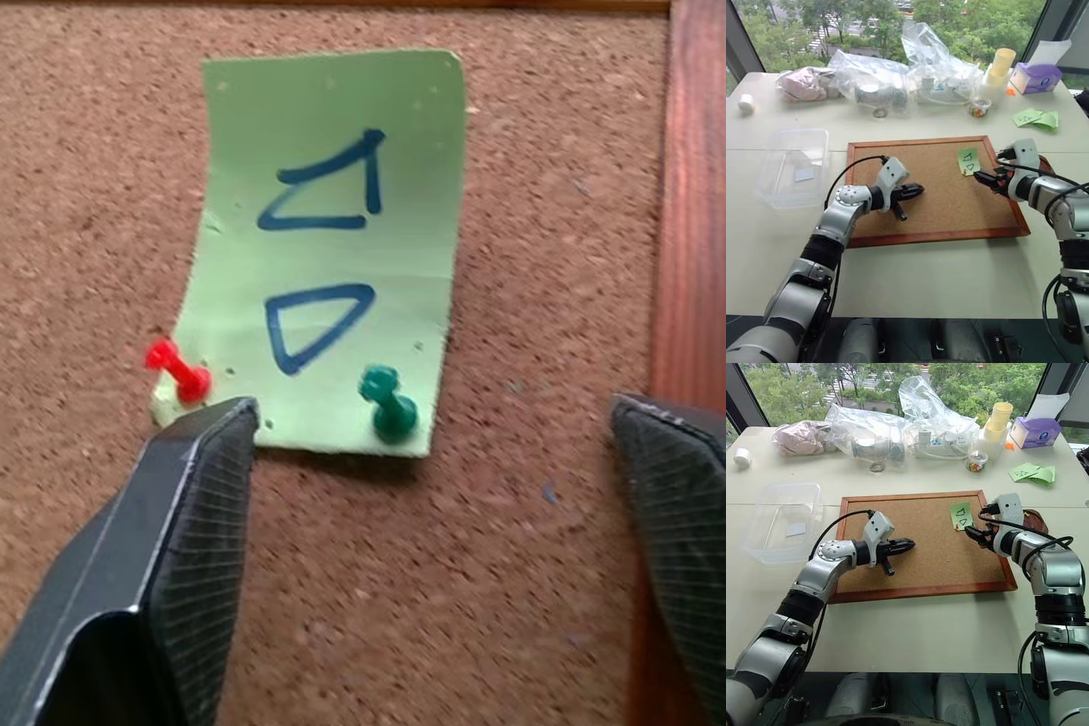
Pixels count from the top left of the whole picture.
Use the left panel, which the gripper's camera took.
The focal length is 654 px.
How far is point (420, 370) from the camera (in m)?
0.11
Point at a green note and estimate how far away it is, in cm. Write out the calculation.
Pixel: (333, 249)
Endpoints: (287, 449), (349, 53)
Span in pixels = √((349 − 287)² + (449 − 53)²) = 401 px
True span ≈ 7.1 cm
Depth = focal length × true span / span in pixels = 654 × 7.1 / 401 = 11.6 cm
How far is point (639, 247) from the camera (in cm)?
11.8
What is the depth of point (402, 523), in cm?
10.1
